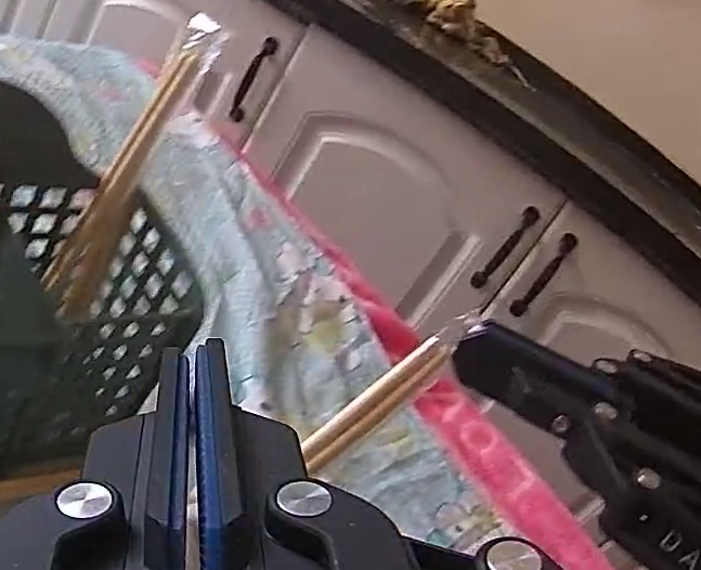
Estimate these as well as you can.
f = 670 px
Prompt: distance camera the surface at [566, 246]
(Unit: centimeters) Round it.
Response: 80

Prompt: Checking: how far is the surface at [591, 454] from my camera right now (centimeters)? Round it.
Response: 17

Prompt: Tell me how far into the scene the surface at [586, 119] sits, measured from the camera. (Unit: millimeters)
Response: 1180

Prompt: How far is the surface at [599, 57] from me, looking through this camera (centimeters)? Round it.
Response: 121

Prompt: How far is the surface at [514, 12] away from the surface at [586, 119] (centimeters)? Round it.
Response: 26

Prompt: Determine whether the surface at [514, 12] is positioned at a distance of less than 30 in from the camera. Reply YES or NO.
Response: NO

